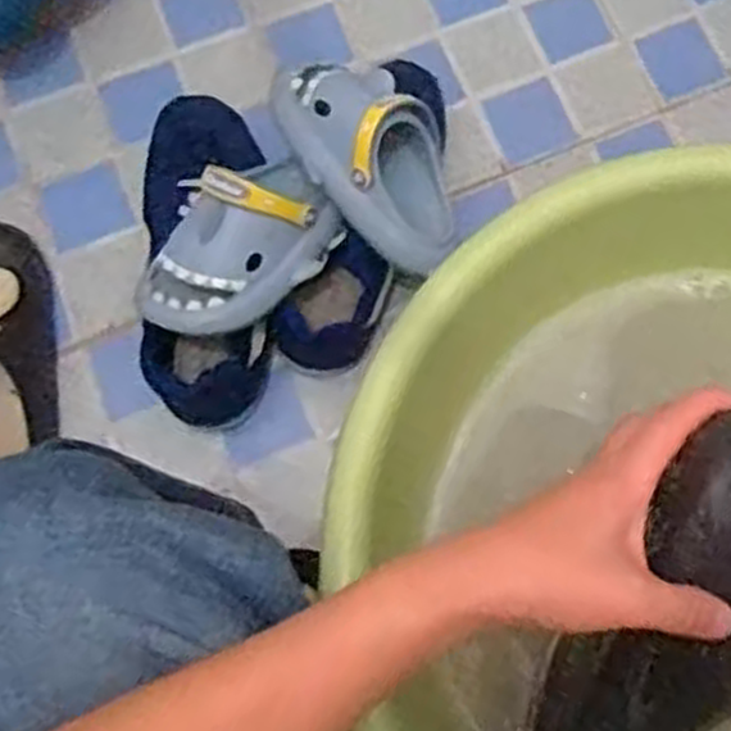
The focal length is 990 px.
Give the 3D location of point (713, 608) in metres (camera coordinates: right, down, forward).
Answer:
(0.143, 0.098, 0.404)

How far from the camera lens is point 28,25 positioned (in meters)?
0.904

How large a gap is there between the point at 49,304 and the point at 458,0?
445mm

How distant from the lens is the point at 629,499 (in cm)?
41.1

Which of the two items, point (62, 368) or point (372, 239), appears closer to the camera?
point (372, 239)

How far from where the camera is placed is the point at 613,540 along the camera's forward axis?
40.4cm

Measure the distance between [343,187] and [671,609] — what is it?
0.440 m

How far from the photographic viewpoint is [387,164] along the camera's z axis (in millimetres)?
739

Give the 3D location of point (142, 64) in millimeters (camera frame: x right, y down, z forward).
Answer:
(-197, -273, 907)

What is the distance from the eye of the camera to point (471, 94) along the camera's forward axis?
864 mm

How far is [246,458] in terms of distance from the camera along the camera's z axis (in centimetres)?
83.4

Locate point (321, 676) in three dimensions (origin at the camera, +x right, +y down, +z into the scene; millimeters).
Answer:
(-13, 107, 373)

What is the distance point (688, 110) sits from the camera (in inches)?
33.17

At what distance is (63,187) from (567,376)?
520mm

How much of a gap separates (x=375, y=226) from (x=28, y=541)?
1.384 ft

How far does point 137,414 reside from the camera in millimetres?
831

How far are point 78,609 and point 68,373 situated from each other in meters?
0.492

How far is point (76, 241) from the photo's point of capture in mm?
903

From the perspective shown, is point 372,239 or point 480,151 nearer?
point 372,239
